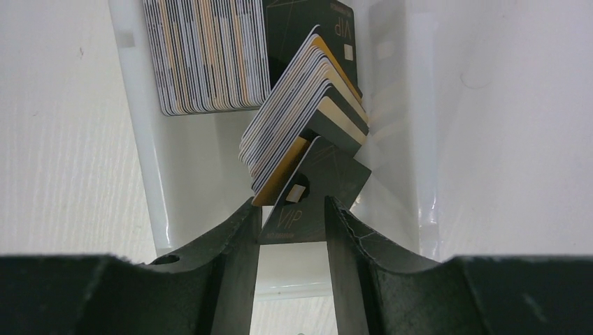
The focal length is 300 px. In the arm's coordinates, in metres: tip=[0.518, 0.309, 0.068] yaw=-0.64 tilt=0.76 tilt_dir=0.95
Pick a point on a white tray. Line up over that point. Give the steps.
White tray: pixel (480, 62)
Where the gripper would land: (291, 202)
Gap right in the image: about 0.116 m
Gap up in the image: about 0.077 m
Image right, in the arm's axes = (cos(yaw), sin(yaw)) = (cos(-0.64), sin(-0.64)) = (0.802, -0.597)
Image up, in the arm's axes = (-sin(yaw), cos(yaw)) = (0.597, 0.802)
Move = gap right * image right + gap up * image up = 0.116 * (0.802, -0.597) + 0.077 * (0.597, 0.802) = (0.139, -0.007) m
Goal = tip + move = (0.518, 0.309) + (0.139, -0.007) = (0.657, 0.302) m
Length of the move = sqrt(0.139^2 + (-0.007)^2) = 0.139 m
Lined up already (within 0.02 m)? 0.139 >= 0.02, so no
